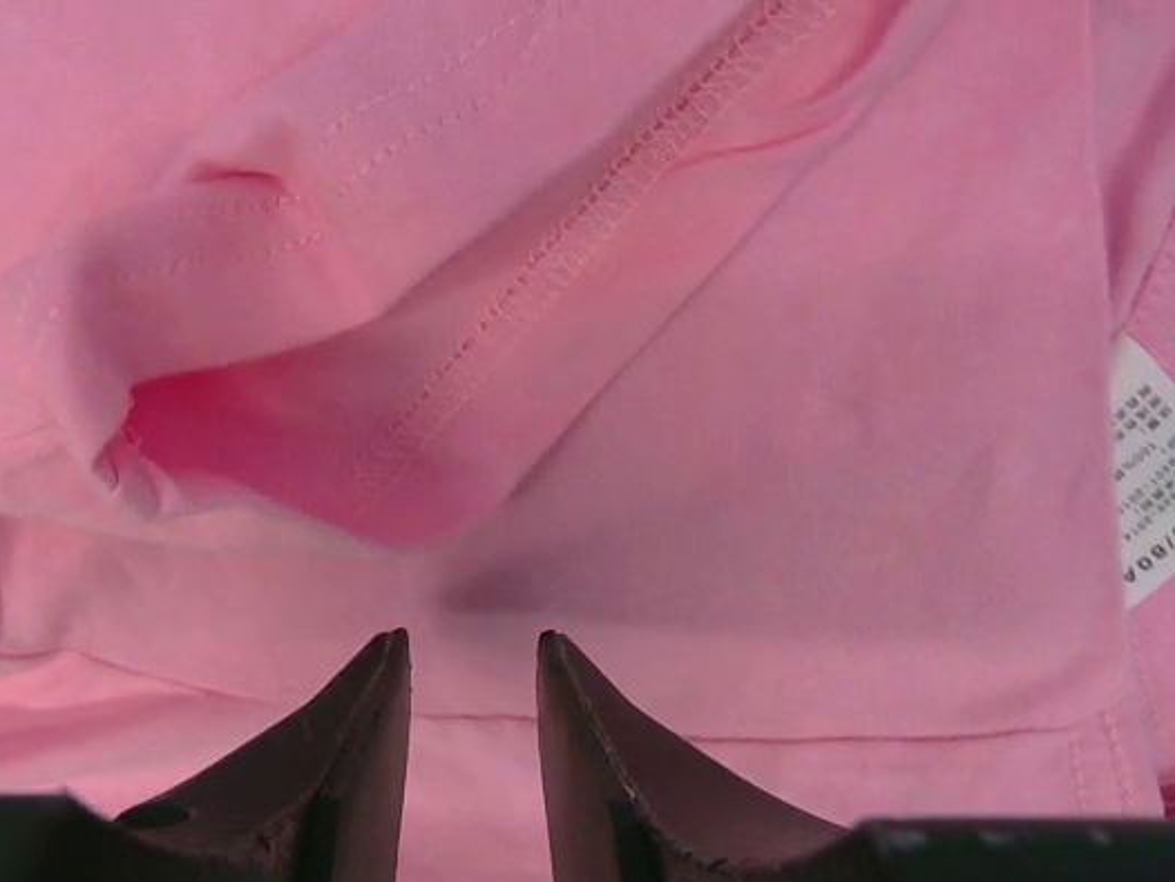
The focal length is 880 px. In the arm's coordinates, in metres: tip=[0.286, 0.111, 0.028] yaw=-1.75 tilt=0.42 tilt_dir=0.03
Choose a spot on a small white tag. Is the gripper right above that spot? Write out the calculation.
Small white tag: at (1142, 389)
Where the gripper would land: (480, 599)
Offset right in the image ≈ 0.106 m
Offset up in the image ≈ 0.045 m
Image right, in the arm's axes = (cos(yaw), sin(yaw)) = (cos(-1.75), sin(-1.75)) = (-0.178, -0.984)
Image up, in the arm's axes = (-sin(yaw), cos(yaw)) = (0.984, -0.178)
Move = offset right × image right + offset up × image up = 0.106 × (-0.178, -0.984) + 0.045 × (0.984, -0.178) = (0.025, -0.112) m
Target = tip + move = (0.286, 0.111) + (0.025, -0.112) = (0.311, -0.001) m
Length of the move = √(0.025² + (-0.112)²) = 0.115 m
Lined up (within 0.02 m)? 0.115 ≥ 0.02, so no
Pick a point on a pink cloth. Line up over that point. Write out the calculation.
Pink cloth: at (671, 333)
Where the gripper would land: (480, 599)
Offset right in the image ≈ 0.030 m
Offset up in the image ≈ 0.051 m
Image right, in the arm's axes = (cos(yaw), sin(yaw)) = (cos(-1.75), sin(-1.75)) = (-0.178, -0.984)
Image up, in the arm's axes = (-sin(yaw), cos(yaw)) = (0.984, -0.178)
Move = offset right × image right + offset up × image up = 0.030 × (-0.178, -0.984) + 0.051 × (0.984, -0.178) = (0.045, -0.039) m
Target = tip + move = (0.286, 0.111) + (0.045, -0.039) = (0.331, 0.072) m
Length of the move = √(0.045² + (-0.039)²) = 0.060 m
Lined up before moving (within 0.02 m)? 0.060 ≥ 0.02, so no
